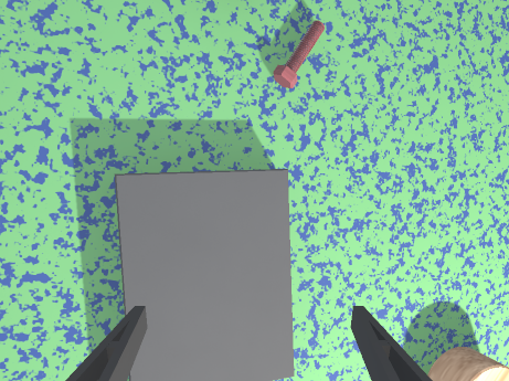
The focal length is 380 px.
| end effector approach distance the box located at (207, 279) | 7.4cm. |
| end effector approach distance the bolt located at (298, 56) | 12.7cm. |
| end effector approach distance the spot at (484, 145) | 16.3cm. |
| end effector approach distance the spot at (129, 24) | 11.6cm. |
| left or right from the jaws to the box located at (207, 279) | Left. |
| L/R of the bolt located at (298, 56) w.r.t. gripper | Right. |
